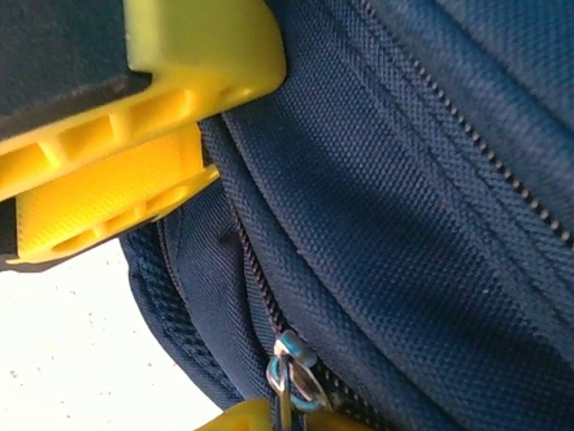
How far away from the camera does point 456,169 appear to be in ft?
0.229

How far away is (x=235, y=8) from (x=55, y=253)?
70mm

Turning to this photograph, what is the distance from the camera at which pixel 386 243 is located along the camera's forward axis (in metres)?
0.078

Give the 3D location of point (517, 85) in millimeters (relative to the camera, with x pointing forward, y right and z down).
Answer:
(62, 28, -16)

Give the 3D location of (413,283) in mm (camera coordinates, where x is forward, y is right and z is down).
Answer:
(74, 19, 10)

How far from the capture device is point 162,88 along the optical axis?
0.230ft

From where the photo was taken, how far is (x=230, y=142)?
0.099 meters

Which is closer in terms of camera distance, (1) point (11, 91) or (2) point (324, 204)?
(1) point (11, 91)

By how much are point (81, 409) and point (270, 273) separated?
0.203 meters

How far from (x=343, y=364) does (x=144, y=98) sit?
0.049m

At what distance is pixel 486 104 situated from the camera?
64mm

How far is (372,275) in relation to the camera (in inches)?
3.00

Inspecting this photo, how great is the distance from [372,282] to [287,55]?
1.75 inches

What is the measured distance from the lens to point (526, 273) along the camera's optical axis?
0.066m

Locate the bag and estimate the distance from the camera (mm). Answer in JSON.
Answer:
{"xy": [491, 188], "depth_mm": 67}

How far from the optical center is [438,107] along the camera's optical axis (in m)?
0.071

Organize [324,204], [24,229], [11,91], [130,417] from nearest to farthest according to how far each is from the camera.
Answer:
[11,91] < [324,204] < [24,229] < [130,417]
